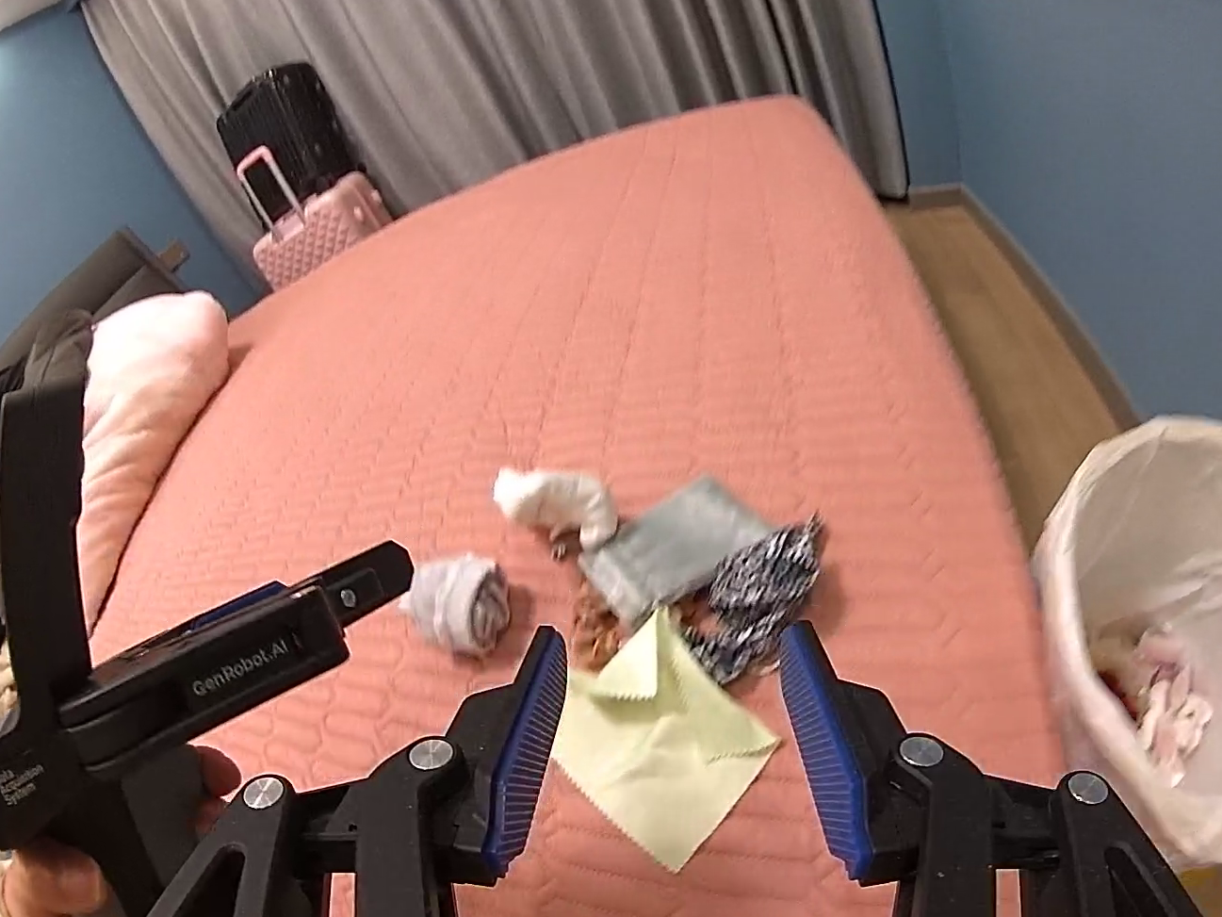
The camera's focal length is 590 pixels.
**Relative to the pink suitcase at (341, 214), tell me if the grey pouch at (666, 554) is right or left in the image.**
right

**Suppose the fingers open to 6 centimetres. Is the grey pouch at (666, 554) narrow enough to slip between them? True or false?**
false

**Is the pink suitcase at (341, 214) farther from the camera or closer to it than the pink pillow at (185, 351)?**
farther

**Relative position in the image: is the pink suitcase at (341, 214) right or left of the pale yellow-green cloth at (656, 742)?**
left

